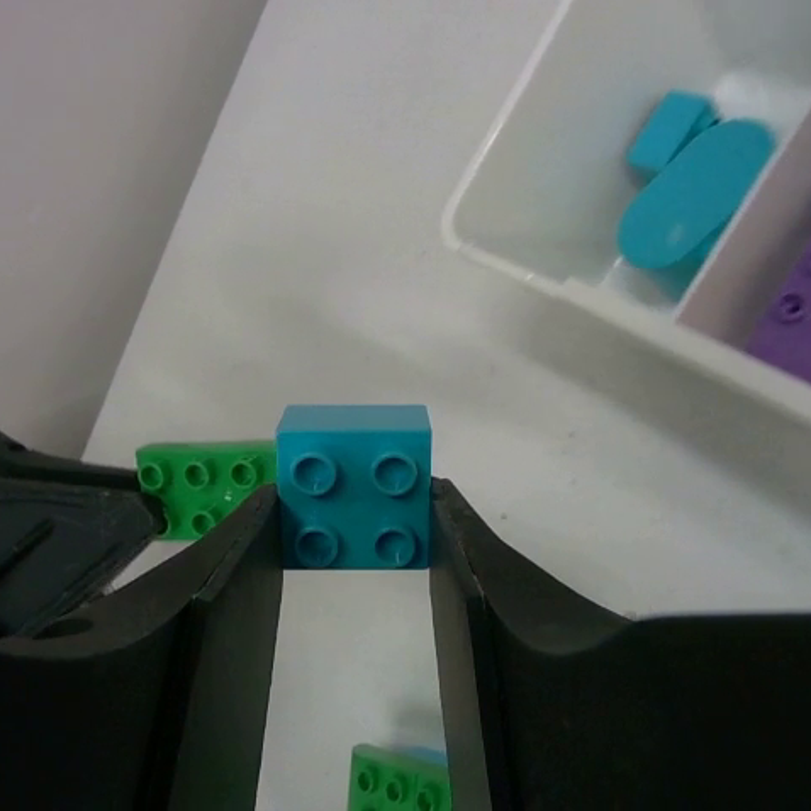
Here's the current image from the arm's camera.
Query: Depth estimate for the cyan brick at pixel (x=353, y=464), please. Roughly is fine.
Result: 13 cm
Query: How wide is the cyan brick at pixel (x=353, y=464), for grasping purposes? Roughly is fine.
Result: 3 cm
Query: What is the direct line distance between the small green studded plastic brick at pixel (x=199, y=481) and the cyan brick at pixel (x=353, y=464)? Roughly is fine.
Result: 9 cm
